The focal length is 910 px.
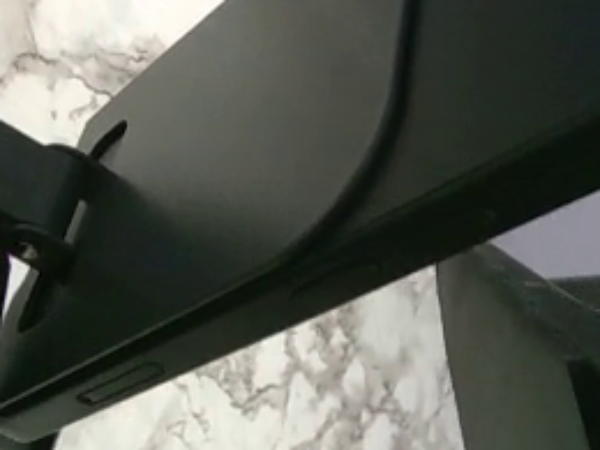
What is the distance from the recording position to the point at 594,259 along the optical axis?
3.226 ft

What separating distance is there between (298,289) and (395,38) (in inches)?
1.19

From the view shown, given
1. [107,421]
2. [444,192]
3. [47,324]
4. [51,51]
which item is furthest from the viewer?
[107,421]

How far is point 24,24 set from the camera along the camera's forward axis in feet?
0.76

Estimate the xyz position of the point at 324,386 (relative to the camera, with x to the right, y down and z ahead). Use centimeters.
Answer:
(1.1, 7.9, 45.6)

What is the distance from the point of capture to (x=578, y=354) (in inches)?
3.69

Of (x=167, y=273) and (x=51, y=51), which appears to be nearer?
(x=167, y=273)

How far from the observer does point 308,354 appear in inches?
17.16

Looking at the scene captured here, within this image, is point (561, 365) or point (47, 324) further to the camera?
point (47, 324)

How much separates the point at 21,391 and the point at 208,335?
0.133 feet

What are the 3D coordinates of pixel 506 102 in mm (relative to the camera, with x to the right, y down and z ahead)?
(19, -11, 83)

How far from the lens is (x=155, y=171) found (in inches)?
5.42

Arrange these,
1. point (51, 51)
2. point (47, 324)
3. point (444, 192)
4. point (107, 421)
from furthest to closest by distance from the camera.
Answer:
point (107, 421)
point (51, 51)
point (47, 324)
point (444, 192)

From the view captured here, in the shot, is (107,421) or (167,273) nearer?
(167,273)

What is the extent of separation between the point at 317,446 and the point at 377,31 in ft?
1.19

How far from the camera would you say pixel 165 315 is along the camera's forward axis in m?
0.11

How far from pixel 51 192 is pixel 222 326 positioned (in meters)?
0.05

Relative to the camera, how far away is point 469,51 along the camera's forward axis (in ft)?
0.30

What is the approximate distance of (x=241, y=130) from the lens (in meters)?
0.12

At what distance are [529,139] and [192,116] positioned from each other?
7.3 centimetres

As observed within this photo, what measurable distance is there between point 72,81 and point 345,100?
0.548 feet

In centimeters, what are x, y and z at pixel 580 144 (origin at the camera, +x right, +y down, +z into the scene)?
(2.3, -0.7, 7.6)

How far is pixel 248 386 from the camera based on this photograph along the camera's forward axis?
0.37 m
